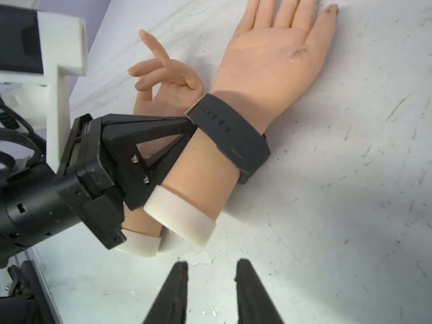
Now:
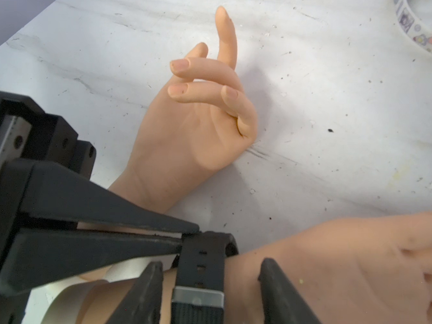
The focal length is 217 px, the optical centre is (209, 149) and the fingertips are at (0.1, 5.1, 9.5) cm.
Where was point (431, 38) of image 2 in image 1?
out of view
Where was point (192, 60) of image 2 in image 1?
[140, 66]
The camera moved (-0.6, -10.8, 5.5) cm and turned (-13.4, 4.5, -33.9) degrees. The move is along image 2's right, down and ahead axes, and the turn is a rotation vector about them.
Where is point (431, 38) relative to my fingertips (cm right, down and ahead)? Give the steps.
Same point in image 1: out of view, so can't triangulate
Depth ≈ 15.7 cm
Right of the camera ≈ 16.2 cm
Down from the camera ≈ -7.5 cm
From the fingertips = (right, down, depth) − fingertips = (16.2, -7.5, 15.7) − (0.1, 5.1, 9.5) = (16.1, -12.6, 6.2) cm
If I closed now, would that point be between the fingertips? no
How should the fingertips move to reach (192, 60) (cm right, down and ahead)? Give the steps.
Same point in image 1: (140, 66)
Lens distortion: small
Corrected for the turn = (140, 66) rotated by (13.4, -4.5, 33.9) degrees = (195, -35)
Shift in y = -35 − 60 = -95 px
Pixels from centre = -35 − 149 = -184 px
Depth = (focal length × move down − pixels from centre × move ahead) ÷ shift = (217 × (-10.8) − (-184) × 5.5) ÷ (-95) = (-2343.6 − (-1012)) ÷ (-95) = -1331.6 ÷ (-95) = 14.0 cm
Right of the camera ≈ -1.1 cm
Down from the camera ≈ -5.3 cm
From the fingertips = (right, down, depth) − fingertips = (-1.1, -5.3, 14.0) − (0.1, 5.1, 9.5) = (-1.2, -10.4, 4.5) cm
If I closed now, would that point be between the fingertips? no
